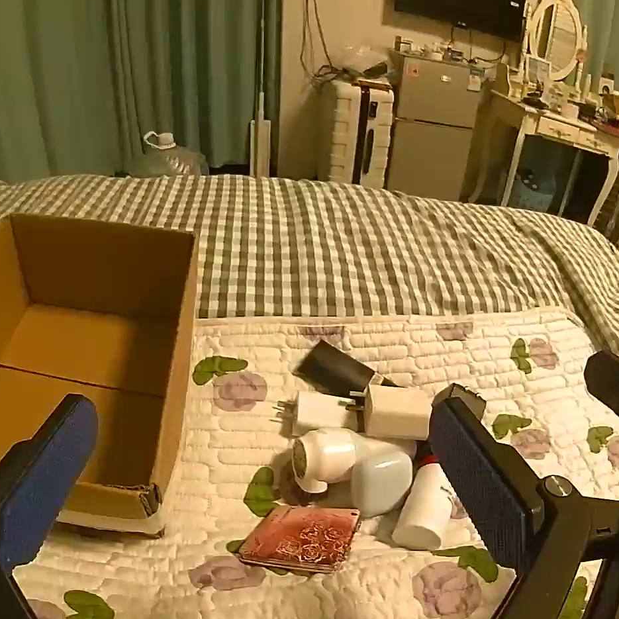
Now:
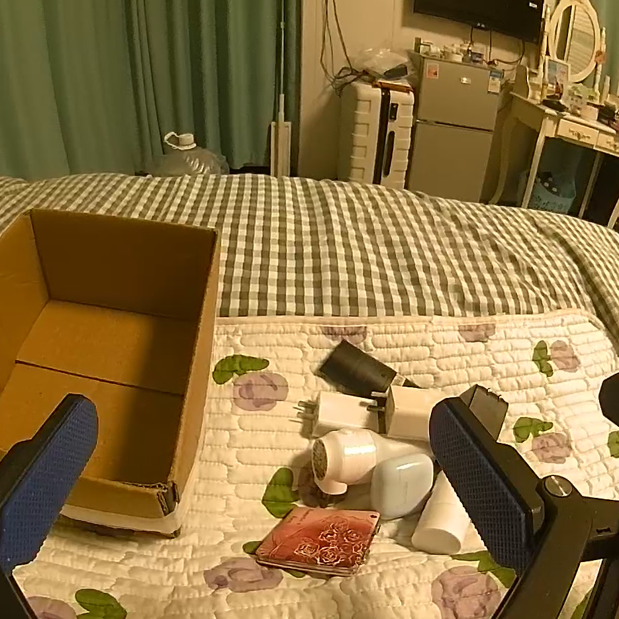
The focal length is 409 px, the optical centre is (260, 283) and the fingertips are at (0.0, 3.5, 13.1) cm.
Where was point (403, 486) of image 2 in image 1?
[383, 484]
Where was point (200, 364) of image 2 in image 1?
[180, 365]
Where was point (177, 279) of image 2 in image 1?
[155, 282]
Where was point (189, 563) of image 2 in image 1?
[174, 563]
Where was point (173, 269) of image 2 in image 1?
[152, 271]
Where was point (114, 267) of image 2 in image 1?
[93, 270]
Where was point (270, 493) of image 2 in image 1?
[251, 492]
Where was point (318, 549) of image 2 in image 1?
[299, 546]
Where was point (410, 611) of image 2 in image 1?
[391, 606]
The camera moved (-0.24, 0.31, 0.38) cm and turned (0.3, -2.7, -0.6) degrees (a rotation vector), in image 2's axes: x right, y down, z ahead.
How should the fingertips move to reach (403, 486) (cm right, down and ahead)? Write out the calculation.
Match in image 1: (383, 484)
Lens distortion: too large to triangulate
Depth ≈ 24.8 cm
Right of the camera ≈ 10.1 cm
Down from the camera ≈ 14.2 cm
Offset = (right, down, depth) - fingertips = (10.1, 14.2, 24.8) - (0.0, 3.5, 13.1) = (10.1, 10.7, 11.7) cm
Would closing now pinch that exact spot? no
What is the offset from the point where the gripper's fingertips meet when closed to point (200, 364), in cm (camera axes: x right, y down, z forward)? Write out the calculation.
Match in image 1: (180, 365)
Lens distortion: small
Without the rotation = (180, 365) rotated by (-0.3, 2.7, 0.6) degrees = (199, 366)
Shift in y = 366 - 364 = 2 px, too small to triangulate
Depth ≈ 25.3 cm
Right of the camera = (x - centre x) * depth / focal length = (200 - 260) * 25.3 / 409 = -3.7 cm
Down from the camera = (y - centre y) * depth / focal length = (364 - 283) * 25.3 / 409 = 5.0 cm
Offset = (right, down, depth) - fingertips = (-3.7, 5.0, 25.3) - (0.0, 3.5, 13.1) = (-3.7, 1.5, 12.2) cm
Would closing now pinch that exact spot? no
